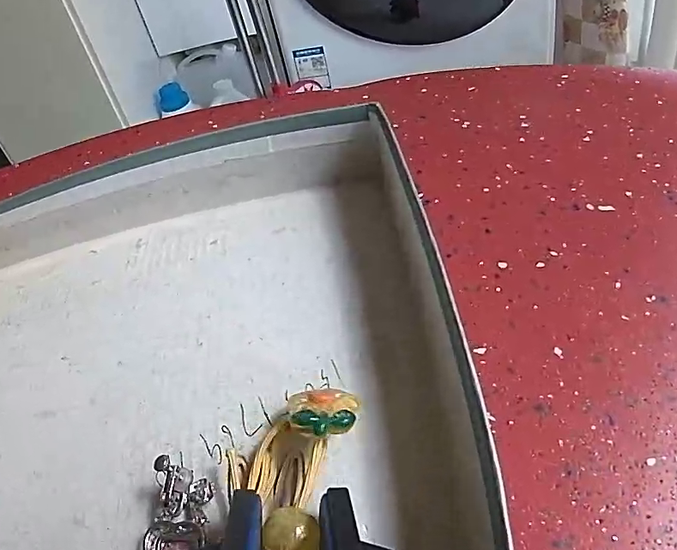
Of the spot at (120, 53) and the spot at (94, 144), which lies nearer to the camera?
spot at (94, 144)

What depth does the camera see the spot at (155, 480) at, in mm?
139

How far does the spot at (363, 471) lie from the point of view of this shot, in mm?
133

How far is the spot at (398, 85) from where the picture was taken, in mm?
280

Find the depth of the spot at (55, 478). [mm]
143

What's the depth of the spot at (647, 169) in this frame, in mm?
210

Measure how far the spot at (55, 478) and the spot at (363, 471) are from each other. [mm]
99

